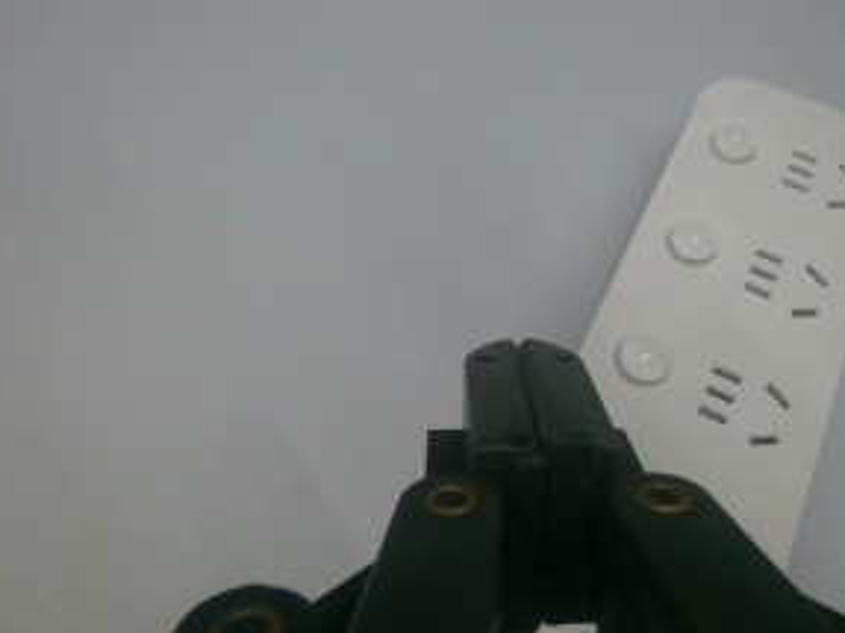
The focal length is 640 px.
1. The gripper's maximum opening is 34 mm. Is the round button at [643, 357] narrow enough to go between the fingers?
Yep
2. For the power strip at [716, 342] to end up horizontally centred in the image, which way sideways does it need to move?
Left
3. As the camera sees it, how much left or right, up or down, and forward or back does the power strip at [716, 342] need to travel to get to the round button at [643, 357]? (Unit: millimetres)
21 mm left; 4 mm down; 4 mm back
